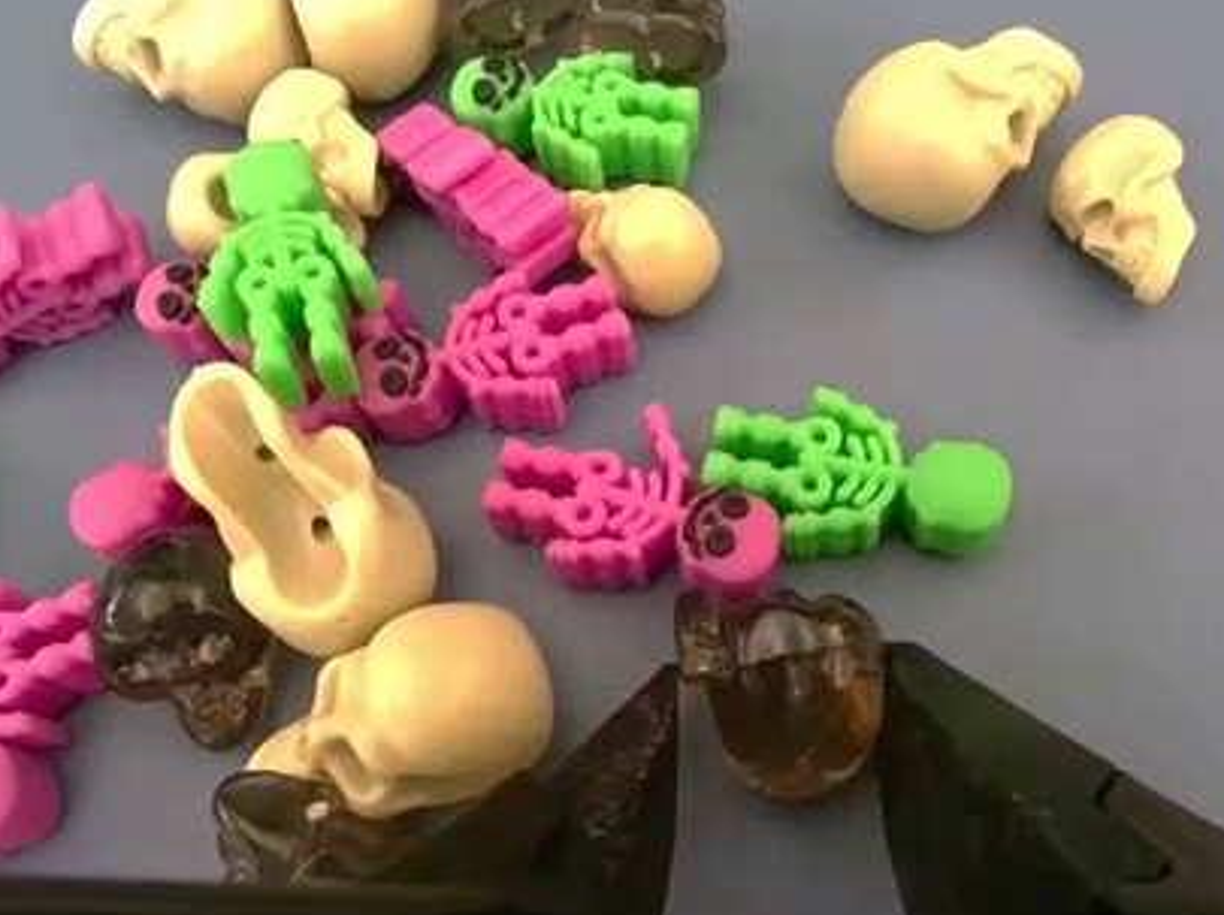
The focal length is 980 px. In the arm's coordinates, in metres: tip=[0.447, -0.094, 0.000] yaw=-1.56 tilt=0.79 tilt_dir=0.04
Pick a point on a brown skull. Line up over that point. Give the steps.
Brown skull: pixel (787, 690)
Spot straight below the gripper: (749, 694)
Gap right in the image ~ 0.003 m
Gap up in the image ~ -0.003 m
Image right, in the arm's axes = (cos(yaw), sin(yaw)) = (cos(-1.56), sin(-1.56)) = (0.011, -1.000)
Image up, in the arm's axes = (-sin(yaw), cos(yaw)) = (1.000, 0.011)
Move = gap right * image right + gap up * image up = 0.003 * (0.011, -1.000) + (-0.003) * (1.000, 0.011) = (-0.003, -0.003) m
New position = tip + move = (0.447, -0.094) + (-0.003, -0.003) = (0.444, -0.097) m
Length of the move = sqrt((-0.003)**2 + (-0.003)**2) = 0.004 m
Already lined up (within 0.02 m)? 0.004 < 0.02, so yes
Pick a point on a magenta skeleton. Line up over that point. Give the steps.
Magenta skeleton: pixel (605, 508)
Spot straight below the gripper: (749, 694)
Gap right in the image ~ -0.016 m
Gap up in the image ~ 0.019 m
Image right, in the arm's axes = (cos(yaw), sin(yaw)) = (cos(-1.56), sin(-1.56)) = (0.011, -1.000)
Image up, in the arm's axes = (-sin(yaw), cos(yaw)) = (1.000, 0.011)
Move = gap right * image right + gap up * image up = -0.016 * (0.011, -1.000) + 0.019 * (1.000, 0.011) = (0.019, 0.016) m
New position = tip + move = (0.447, -0.094) + (0.019, 0.016) = (0.466, -0.078) m
Length of the move = sqrt(0.019**2 + 0.016**2) = 0.025 m
Already lined up (within 0.02 m)? 0.025 >= 0.02, so no
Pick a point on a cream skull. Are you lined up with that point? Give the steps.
Cream skull: pixel (415, 711)
Spot straight below the gripper: (749, 694)
Gap right in the image ~ -0.033 m
Gap up in the image ~ -0.005 m
Image right, in the arm's axes = (cos(yaw), sin(yaw)) = (cos(-1.56), sin(-1.56)) = (0.011, -1.000)
Image up, in the arm's axes = (-sin(yaw), cos(yaw)) = (1.000, 0.011)
Move = gap right * image right + gap up * image up = -0.033 * (0.011, -1.000) + (-0.005) * (1.000, 0.011) = (-0.005, 0.033) m
New position = tip + move = (0.447, -0.094) + (-0.005, 0.033) = (0.442, -0.061) m
Length of the move = sqrt((-0.005)**2 + 0.033**2) = 0.033 m
Lined up (within 0.02 m)? 0.033 >= 0.02, so no
